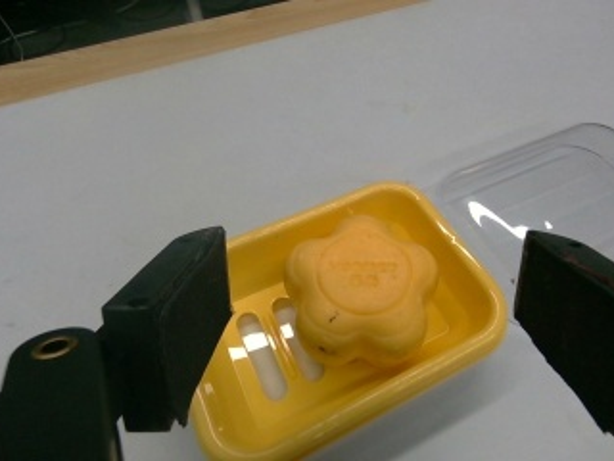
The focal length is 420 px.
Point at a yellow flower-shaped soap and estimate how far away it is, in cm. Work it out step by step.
Position in the image: (361, 273)
Edges: (286, 287), (429, 293)
Apparent span = sqrt((429 - 286)^2 + (293 - 287)^2) = 143 px
True span: about 5.8 cm
Depth = focal length * true span / apparent span = 420 * 5.8 / 143 = 17.0 cm
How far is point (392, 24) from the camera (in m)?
0.36
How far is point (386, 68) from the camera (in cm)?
32.3
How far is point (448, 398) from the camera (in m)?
0.18
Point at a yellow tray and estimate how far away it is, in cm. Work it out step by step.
Position in the image: (267, 419)
Edges: (275, 224), (376, 415)
Apparent span = sqrt((376 - 275)^2 + (415 - 224)^2) = 216 px
True span: about 9.0 cm
Depth = focal length * true span / apparent span = 420 * 9.0 / 216 = 17.5 cm
